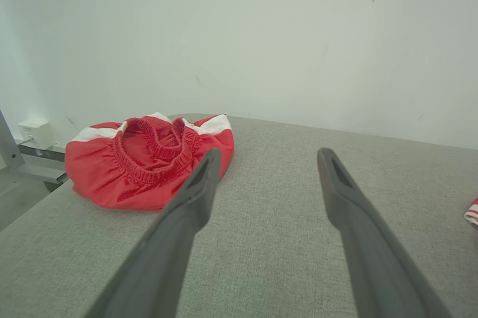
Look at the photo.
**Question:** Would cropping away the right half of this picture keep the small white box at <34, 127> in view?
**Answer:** yes

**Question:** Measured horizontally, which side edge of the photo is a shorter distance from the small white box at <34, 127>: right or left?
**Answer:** left

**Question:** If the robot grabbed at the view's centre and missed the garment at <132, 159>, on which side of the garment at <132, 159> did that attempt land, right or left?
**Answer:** right

